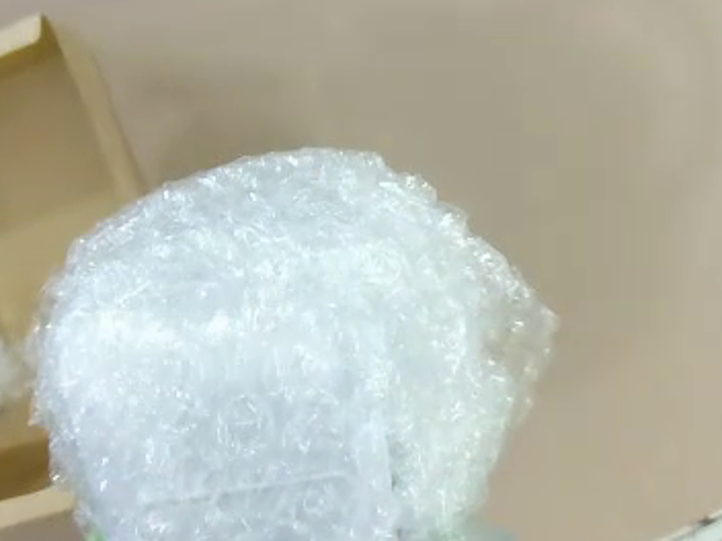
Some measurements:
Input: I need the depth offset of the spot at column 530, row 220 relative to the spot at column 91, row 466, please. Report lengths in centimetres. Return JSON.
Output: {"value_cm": 36.2}
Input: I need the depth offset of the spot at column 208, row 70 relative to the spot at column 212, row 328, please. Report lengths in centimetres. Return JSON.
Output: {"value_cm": 32.7}
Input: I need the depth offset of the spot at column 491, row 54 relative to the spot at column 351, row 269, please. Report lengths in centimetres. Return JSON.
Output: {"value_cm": 34.3}
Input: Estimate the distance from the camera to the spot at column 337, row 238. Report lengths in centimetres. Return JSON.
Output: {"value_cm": 11.0}
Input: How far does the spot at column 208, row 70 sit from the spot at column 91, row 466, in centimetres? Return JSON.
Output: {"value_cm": 36.1}
